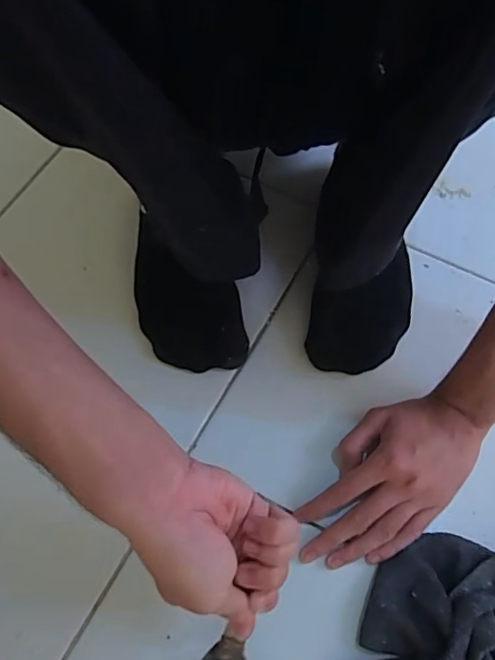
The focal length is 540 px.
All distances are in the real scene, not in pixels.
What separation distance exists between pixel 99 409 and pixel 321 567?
0.759ft

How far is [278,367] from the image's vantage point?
1.646 ft

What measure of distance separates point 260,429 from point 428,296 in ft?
0.686

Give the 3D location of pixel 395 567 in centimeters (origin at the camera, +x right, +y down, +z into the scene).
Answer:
(11.5, 18.6, 39.6)

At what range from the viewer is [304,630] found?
1.281ft

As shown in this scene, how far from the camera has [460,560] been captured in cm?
39.4

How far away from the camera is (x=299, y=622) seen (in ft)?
1.293

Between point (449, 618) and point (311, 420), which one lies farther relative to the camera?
point (311, 420)

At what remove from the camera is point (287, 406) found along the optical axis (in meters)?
0.486

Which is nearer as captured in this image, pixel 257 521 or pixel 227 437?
pixel 257 521

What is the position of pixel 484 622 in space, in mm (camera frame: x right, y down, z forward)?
(169, 208, 351)

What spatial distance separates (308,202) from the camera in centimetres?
57.4

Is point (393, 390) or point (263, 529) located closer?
point (263, 529)

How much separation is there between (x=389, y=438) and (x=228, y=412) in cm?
14.5

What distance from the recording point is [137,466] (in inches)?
11.34

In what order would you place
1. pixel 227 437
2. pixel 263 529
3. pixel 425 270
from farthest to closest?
pixel 425 270 → pixel 227 437 → pixel 263 529

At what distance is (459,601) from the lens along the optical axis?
36.8 centimetres

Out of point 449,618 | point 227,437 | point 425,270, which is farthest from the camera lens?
point 425,270

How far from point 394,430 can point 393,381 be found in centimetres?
6.9

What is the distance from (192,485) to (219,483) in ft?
0.058

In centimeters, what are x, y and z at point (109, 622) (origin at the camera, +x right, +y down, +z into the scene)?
(-10.5, 22.2, 39.7)

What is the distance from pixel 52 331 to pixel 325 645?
0.299 m

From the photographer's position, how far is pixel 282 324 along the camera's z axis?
0.517m
